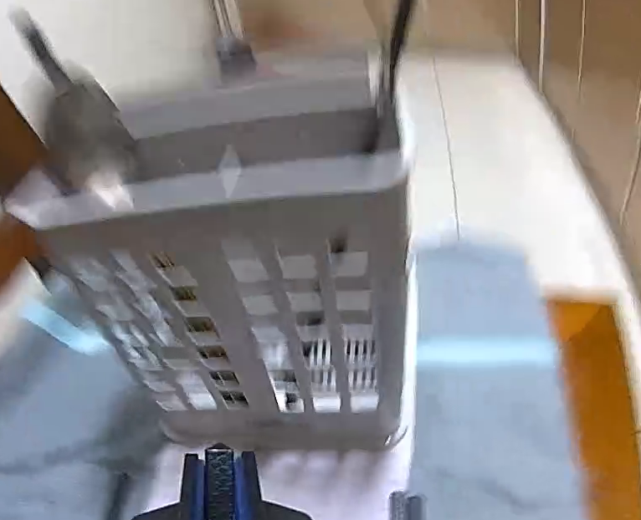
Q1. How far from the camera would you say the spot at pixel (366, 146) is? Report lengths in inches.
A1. 8.2 in.

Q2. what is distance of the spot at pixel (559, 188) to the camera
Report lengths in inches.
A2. 47.0 in.

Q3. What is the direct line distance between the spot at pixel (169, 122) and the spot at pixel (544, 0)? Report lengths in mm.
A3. 1633 mm.

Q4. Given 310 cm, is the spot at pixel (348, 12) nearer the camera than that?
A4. Yes.

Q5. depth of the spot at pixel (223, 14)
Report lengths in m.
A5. 1.752 m.

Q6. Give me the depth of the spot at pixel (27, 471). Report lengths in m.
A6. 0.250 m.

